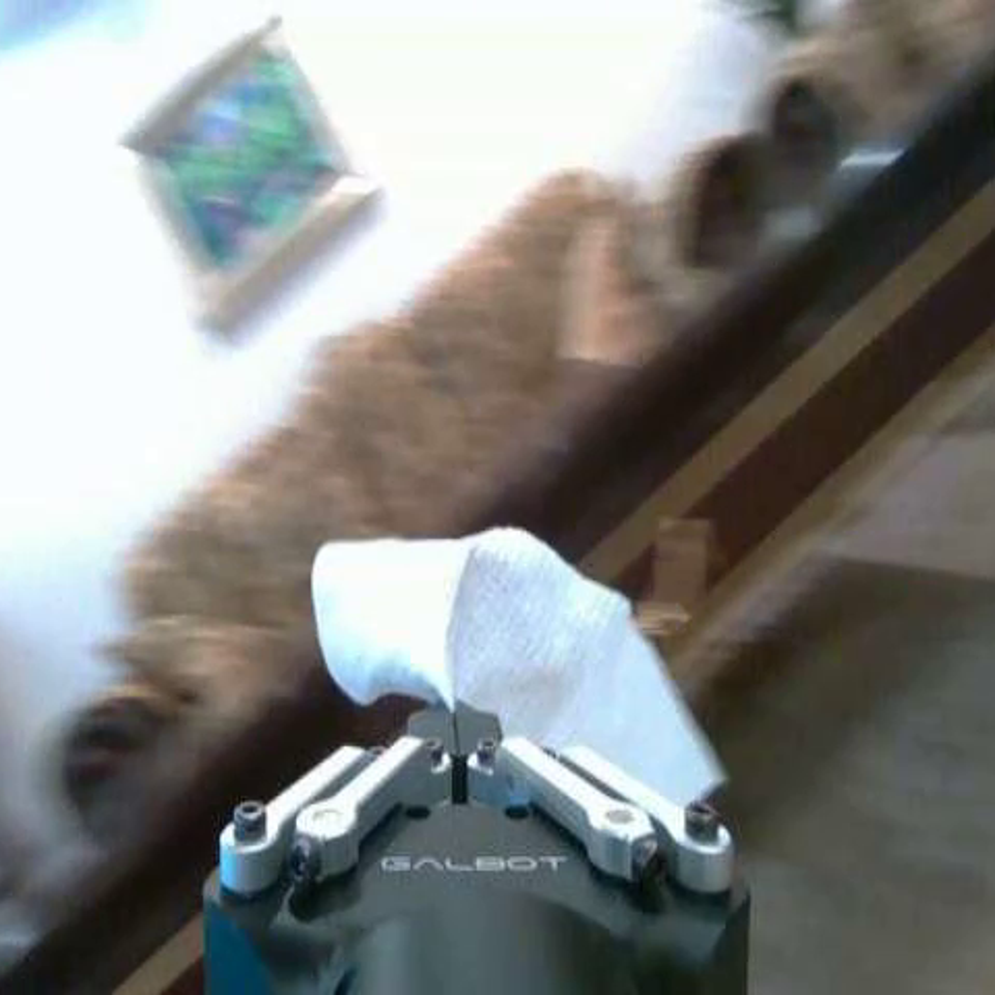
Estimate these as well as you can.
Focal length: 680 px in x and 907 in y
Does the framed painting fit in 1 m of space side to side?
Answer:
Yes
